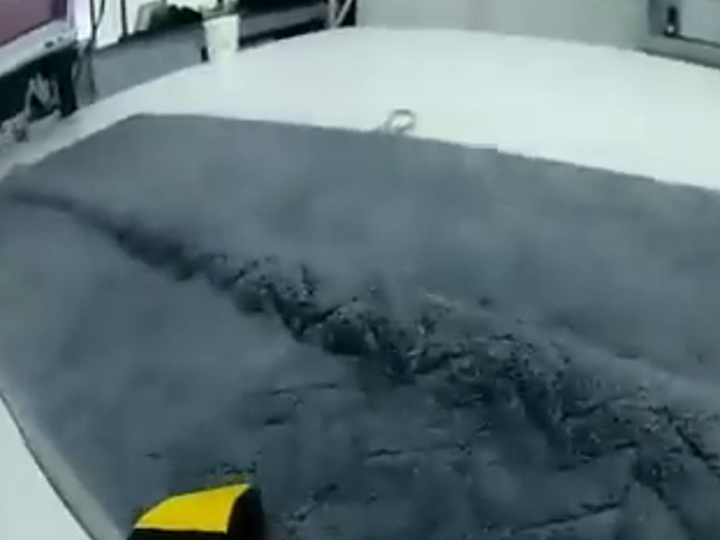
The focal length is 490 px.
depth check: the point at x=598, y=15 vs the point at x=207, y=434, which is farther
The point at x=598, y=15
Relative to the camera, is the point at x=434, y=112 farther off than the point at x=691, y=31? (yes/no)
No
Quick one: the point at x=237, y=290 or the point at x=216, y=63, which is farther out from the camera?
The point at x=216, y=63
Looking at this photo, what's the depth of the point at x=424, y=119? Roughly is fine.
41 cm
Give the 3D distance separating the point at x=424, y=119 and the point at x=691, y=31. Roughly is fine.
207 cm
